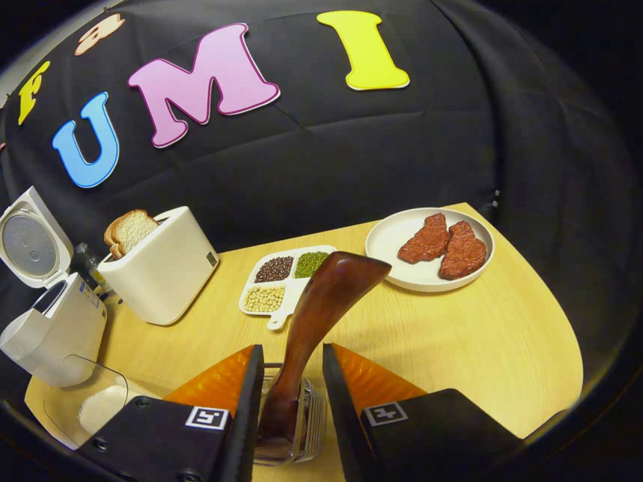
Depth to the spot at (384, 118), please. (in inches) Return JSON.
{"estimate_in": 18.5}
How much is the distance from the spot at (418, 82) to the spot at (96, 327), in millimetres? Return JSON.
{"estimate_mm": 939}
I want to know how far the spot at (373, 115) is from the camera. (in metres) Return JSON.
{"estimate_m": 0.467}
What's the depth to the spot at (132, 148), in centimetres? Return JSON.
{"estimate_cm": 45.9}
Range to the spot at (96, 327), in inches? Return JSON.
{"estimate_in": 11.5}
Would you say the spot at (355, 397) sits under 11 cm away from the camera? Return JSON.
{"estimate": true}
